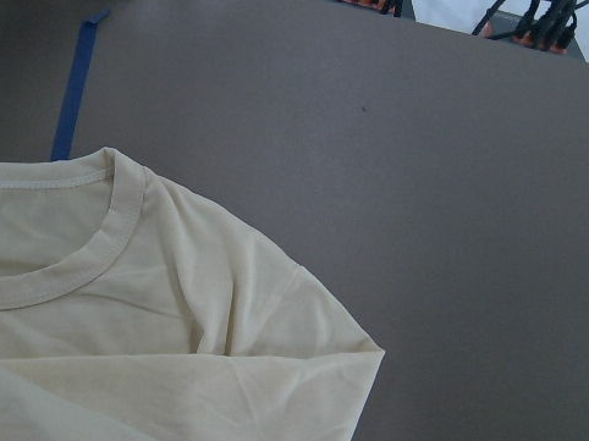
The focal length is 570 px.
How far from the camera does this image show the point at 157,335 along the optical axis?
1.025 ft

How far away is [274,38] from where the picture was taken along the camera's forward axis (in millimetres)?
393

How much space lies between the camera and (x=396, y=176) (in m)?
0.384

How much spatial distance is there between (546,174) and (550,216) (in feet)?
0.106

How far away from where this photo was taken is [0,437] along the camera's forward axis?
0.237 meters

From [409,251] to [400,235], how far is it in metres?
0.012

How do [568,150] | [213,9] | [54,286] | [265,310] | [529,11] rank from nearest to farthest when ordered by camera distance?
[54,286] < [265,310] < [213,9] < [568,150] < [529,11]

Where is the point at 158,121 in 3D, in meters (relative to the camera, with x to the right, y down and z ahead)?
(-0.085, -0.061, 0.353)

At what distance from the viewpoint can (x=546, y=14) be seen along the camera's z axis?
53.5cm

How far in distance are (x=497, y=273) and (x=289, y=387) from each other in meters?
0.161

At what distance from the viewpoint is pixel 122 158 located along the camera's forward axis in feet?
1.099

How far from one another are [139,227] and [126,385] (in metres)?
0.090

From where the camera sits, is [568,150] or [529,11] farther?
[529,11]

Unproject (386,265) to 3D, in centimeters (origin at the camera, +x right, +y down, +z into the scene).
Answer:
(5.8, 2.9, 36.2)

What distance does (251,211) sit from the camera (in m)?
0.350

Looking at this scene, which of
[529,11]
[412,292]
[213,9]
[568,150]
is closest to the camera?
[412,292]

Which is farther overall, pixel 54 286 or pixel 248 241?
pixel 248 241

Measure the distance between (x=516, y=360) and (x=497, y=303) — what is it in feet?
0.123

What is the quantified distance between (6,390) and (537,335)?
31.3 centimetres

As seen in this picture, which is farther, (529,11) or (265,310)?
(529,11)

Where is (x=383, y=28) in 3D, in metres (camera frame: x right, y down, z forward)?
(0.063, -0.137, 0.419)

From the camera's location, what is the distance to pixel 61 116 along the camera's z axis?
1.106ft

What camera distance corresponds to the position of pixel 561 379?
36.8 cm
